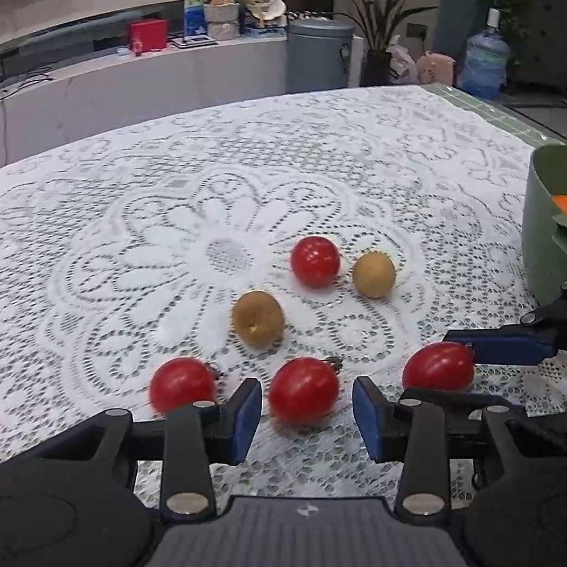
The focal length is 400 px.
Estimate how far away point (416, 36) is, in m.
1.98
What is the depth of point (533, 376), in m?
0.20
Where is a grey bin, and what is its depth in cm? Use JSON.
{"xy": [318, 44], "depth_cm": 126.7}
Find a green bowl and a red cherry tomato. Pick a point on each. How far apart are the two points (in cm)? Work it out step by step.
Green bowl: at (551, 229), depth ~ 18.7 cm
Red cherry tomato: at (315, 260), depth ~ 22.7 cm
Difference in the image plane ~ 12.9 cm
Depth difference = 22.7 - 18.7 = 4.0 cm
Total distance = sqrt(difference in the image plane**2 + depth difference**2) = sqrt(12.9**2 + 4.0**2) = 13.5 cm
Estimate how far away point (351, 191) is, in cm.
32.4
